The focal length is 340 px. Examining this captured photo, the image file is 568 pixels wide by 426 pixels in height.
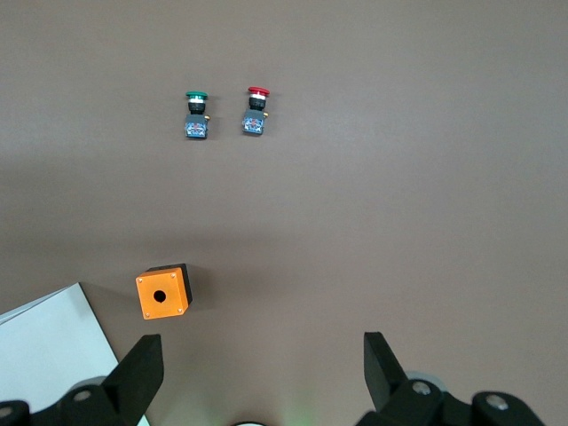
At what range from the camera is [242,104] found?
0.620 metres

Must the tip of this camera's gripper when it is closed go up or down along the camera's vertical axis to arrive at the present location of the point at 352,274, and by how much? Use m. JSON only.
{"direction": "down", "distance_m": 0.056}

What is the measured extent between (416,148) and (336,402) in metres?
0.526

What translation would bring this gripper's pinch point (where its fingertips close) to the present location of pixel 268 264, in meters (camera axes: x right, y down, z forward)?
(-0.023, 0.035, 0.493)

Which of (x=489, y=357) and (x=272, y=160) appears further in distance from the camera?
(x=489, y=357)

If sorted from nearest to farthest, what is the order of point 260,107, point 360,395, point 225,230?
point 260,107 → point 225,230 → point 360,395

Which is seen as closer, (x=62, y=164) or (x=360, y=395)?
(x=62, y=164)

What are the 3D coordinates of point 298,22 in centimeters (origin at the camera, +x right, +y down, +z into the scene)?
(2.2, -33.9, 60.2)

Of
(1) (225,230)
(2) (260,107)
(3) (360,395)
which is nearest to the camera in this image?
(2) (260,107)

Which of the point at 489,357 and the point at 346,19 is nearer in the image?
the point at 346,19

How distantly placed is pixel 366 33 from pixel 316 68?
108 millimetres

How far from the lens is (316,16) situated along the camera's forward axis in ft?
1.971

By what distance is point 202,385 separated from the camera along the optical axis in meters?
0.687

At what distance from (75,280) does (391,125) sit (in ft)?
2.187

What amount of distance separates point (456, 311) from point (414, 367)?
0.143 meters

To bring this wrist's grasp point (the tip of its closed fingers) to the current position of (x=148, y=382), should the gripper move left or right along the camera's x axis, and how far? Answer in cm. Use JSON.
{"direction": "left", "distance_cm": 4.4}

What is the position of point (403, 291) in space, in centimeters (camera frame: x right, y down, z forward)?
(22.8, 15.0, 66.6)

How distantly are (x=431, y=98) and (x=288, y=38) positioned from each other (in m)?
0.279

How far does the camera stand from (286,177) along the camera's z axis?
63.6 cm

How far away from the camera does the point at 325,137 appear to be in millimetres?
628

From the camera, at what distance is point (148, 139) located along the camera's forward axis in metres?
0.627

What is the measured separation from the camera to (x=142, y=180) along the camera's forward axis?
636 millimetres

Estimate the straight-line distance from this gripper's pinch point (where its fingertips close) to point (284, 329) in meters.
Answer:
0.536

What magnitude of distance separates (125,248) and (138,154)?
17.8cm

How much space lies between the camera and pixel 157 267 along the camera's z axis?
0.656 meters

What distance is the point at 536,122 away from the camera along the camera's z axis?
626 millimetres

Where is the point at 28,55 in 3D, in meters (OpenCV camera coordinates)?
(-0.458, -0.283, 0.606)
